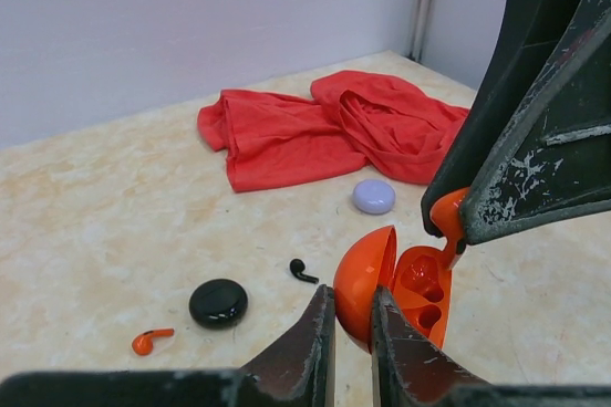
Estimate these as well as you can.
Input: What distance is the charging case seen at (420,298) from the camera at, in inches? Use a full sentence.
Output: The camera sees the charging case seen at (420,298) at a depth of 6.0 in.
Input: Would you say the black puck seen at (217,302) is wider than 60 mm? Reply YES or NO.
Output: NO
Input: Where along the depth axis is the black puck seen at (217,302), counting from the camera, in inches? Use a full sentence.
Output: The camera is separated from the black puck seen at (217,302) by 14.3 in.
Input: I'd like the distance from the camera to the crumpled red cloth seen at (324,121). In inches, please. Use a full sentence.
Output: From where the picture was taken, the crumpled red cloth seen at (324,121) is about 23.4 in away.
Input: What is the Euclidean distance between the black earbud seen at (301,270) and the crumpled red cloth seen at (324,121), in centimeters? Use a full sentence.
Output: A straight line from the black earbud seen at (301,270) to the crumpled red cloth seen at (324,121) would be 26.3 cm long.
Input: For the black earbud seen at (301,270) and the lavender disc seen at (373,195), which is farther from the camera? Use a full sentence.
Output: Comparing the lavender disc seen at (373,195) and the black earbud seen at (301,270), the more distant object is the lavender disc.
